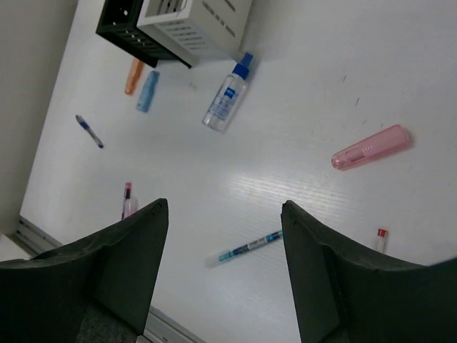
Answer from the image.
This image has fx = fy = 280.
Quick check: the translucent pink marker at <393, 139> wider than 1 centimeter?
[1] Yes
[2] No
[1] Yes
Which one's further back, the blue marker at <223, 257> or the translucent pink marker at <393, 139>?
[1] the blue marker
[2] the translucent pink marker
[1] the blue marker
